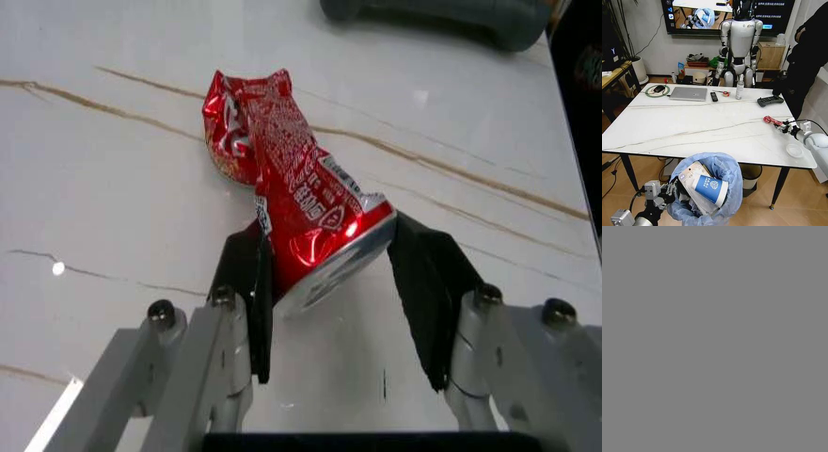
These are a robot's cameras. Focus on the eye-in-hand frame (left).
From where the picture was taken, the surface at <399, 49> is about 0.280 meters away.
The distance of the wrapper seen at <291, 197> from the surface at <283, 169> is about 0.013 meters.
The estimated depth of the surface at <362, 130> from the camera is 0.212 meters.
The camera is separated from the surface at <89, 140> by 0.174 meters.
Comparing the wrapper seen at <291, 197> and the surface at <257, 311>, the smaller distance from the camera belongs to the surface at <257, 311>.
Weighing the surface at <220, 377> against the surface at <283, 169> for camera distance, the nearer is the surface at <220, 377>.
